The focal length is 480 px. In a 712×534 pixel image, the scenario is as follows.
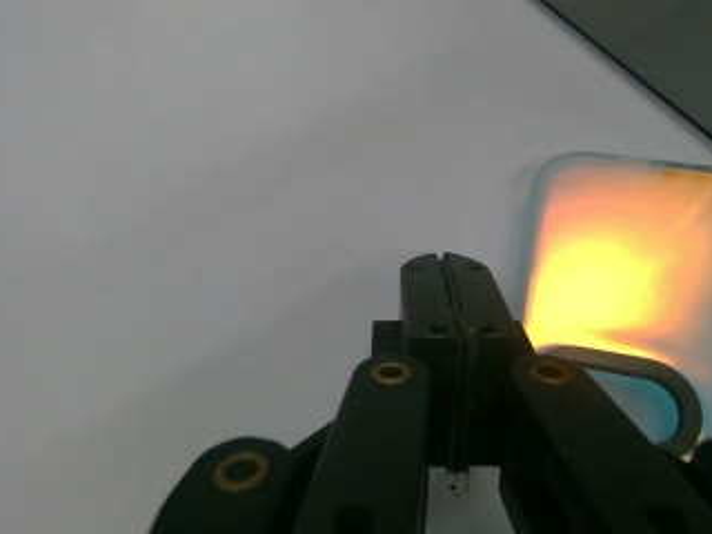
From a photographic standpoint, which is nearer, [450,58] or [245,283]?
[245,283]

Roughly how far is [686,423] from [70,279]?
0.15 meters

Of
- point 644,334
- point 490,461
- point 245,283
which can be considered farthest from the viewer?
point 245,283

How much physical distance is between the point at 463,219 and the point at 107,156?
11.1cm

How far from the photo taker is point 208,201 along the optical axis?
142 mm

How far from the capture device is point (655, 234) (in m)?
0.12

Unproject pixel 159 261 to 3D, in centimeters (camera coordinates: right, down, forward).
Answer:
(-5.4, -0.2, 13.6)

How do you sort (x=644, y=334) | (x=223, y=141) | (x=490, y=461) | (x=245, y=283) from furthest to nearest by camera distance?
(x=223, y=141) > (x=245, y=283) > (x=644, y=334) > (x=490, y=461)

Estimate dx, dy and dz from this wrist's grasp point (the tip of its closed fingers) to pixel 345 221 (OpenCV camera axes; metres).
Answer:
(-0.020, -0.020, 0.020)

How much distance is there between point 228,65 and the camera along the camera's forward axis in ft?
0.54

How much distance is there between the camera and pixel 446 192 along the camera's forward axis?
13.2cm

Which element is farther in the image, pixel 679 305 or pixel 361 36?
pixel 361 36

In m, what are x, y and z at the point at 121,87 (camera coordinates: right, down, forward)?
(-0.079, -0.060, 0.168)

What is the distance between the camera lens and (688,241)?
0.12 metres

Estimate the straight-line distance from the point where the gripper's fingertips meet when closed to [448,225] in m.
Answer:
0.03

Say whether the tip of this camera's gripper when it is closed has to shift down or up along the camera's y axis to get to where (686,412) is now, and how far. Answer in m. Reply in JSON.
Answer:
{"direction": "down", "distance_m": 0.020}

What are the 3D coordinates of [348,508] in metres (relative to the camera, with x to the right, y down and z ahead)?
(-0.001, 0.024, 0.049)

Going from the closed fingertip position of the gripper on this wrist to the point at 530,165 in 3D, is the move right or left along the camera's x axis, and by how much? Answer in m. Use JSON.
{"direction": "right", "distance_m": 0.031}

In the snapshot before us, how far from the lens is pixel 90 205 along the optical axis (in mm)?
148

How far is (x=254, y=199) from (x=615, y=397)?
104mm

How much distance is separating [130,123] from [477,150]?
0.11 meters

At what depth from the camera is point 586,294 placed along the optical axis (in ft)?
0.37

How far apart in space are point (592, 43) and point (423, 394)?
13.4cm

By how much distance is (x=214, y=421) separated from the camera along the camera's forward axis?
115mm

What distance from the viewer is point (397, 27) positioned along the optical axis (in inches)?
6.35

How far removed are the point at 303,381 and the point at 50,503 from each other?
0.06m

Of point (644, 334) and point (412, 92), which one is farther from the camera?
point (412, 92)
